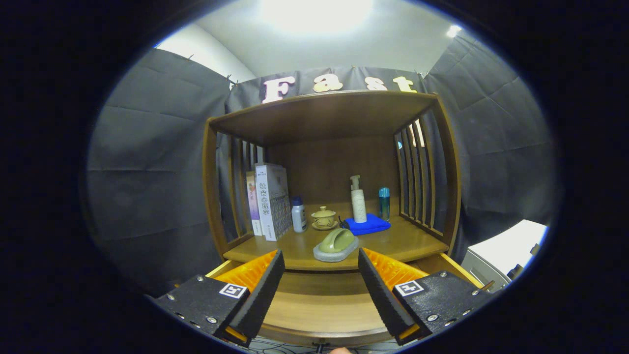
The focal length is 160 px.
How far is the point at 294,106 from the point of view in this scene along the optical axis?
0.311 meters

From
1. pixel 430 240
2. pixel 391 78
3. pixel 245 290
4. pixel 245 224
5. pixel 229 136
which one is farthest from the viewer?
pixel 391 78

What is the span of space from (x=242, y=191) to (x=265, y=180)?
3.89 inches

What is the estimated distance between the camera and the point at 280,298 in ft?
0.902

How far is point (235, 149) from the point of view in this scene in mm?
427

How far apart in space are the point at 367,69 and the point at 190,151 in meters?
1.665

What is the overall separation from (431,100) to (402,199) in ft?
1.391

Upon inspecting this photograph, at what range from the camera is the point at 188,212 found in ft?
2.156

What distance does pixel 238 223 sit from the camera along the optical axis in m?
0.405

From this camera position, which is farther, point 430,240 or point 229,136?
point 229,136

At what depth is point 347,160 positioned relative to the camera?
60.5 centimetres

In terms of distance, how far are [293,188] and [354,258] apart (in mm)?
409

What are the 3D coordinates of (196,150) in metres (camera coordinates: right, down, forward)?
(-0.763, -0.236, 0.769)

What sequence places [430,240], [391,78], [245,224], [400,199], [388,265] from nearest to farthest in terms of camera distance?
[388,265] → [430,240] → [245,224] → [400,199] → [391,78]

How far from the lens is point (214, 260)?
0.708 meters

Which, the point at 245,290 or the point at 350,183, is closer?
the point at 245,290

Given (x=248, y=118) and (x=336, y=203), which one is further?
(x=336, y=203)

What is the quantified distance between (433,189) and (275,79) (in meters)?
1.603

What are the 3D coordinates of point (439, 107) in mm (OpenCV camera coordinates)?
(259, -188, 232)

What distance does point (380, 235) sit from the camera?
0.407m

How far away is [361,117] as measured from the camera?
1.279 ft

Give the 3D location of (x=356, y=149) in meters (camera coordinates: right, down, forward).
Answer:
(0.145, -0.151, 0.600)

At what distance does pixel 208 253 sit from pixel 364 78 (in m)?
1.911
